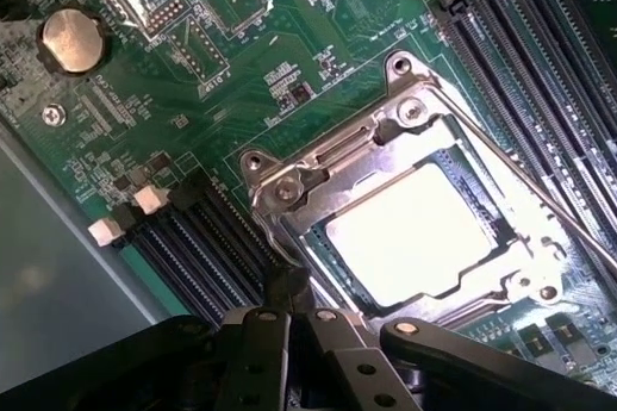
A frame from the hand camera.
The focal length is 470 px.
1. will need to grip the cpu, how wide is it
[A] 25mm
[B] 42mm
[B] 42mm
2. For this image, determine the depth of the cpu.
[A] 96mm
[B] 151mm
[B] 151mm
